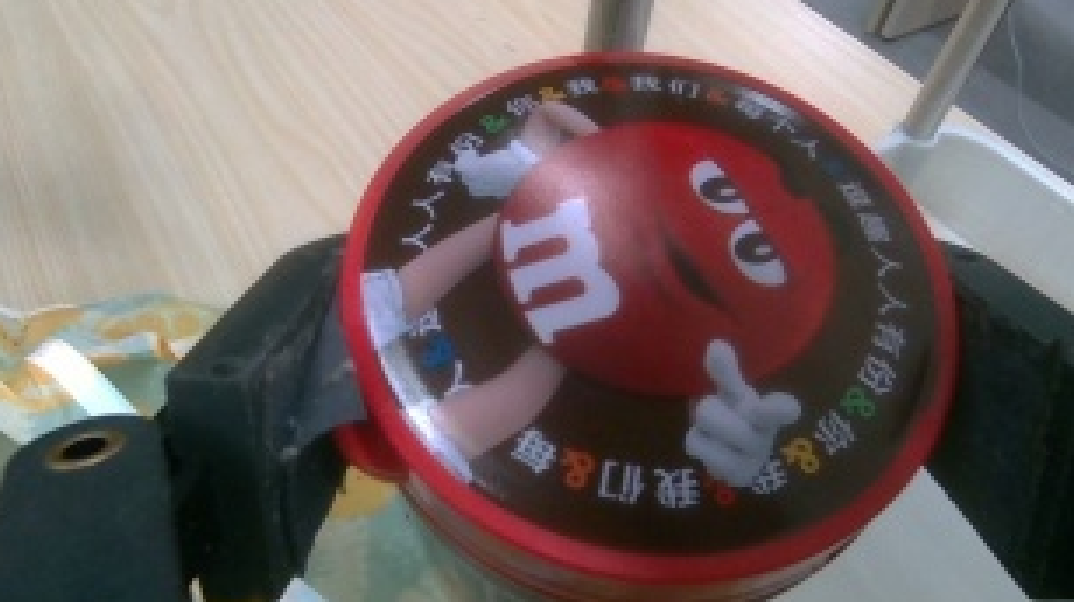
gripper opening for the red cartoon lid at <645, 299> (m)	0.06
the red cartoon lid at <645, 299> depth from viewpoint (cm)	8
